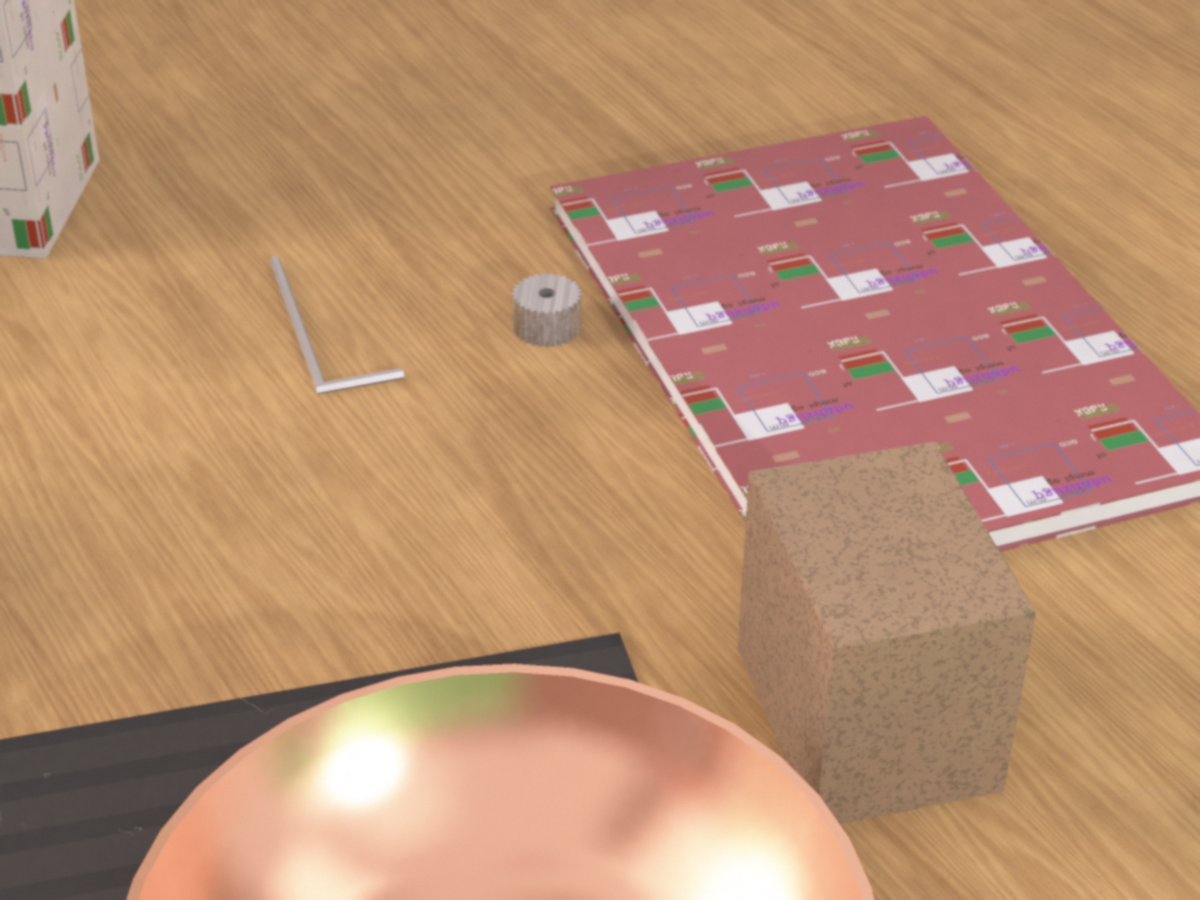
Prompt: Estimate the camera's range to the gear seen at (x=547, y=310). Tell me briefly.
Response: It's roughly 785 millimeters from the lens.

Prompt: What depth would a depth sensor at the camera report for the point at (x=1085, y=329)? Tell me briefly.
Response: Maybe 785 millimeters.

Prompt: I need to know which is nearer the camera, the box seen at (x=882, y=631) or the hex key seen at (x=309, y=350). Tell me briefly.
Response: It's the box.

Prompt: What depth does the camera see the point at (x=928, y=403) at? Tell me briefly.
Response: Its depth is about 752 millimeters.

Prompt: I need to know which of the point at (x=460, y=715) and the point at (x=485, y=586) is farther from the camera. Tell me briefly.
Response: The farther one is the point at (x=485, y=586).

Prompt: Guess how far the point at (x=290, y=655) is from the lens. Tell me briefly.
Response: It's 671 millimeters away.

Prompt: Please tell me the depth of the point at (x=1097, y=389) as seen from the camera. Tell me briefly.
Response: The depth is 758 millimeters.

